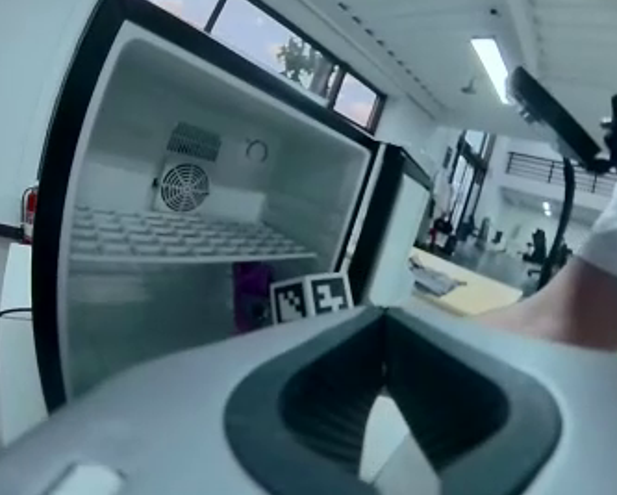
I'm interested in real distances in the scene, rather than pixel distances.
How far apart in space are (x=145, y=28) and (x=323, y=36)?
3.071 m

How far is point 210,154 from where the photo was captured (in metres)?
0.454

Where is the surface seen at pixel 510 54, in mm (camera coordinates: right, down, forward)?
(1803, -1706, 1701)

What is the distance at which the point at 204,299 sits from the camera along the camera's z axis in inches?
22.34

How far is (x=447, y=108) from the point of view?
3462 millimetres

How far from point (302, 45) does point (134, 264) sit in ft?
9.721

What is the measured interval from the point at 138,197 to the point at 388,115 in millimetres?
3615

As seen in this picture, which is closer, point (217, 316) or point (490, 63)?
point (217, 316)

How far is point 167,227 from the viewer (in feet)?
1.261

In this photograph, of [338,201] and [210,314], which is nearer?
[338,201]

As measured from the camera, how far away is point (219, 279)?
0.574 meters

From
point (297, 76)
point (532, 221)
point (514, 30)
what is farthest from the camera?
point (532, 221)

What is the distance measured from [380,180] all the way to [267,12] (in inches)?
108.47

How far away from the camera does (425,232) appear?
395.0 cm

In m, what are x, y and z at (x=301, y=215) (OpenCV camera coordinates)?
(-0.014, -0.056, 0.509)

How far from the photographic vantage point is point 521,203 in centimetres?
336.7

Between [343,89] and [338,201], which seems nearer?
[338,201]

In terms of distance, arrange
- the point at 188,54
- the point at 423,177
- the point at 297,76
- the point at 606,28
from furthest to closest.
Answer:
the point at 297,76 > the point at 606,28 > the point at 423,177 > the point at 188,54

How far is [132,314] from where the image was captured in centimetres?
47.3

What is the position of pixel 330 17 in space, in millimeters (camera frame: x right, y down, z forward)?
(114, -2201, 2138)

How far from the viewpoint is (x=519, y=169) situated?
3253 mm

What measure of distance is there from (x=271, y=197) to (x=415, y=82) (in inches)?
142.20

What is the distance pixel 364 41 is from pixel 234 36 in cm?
138.4
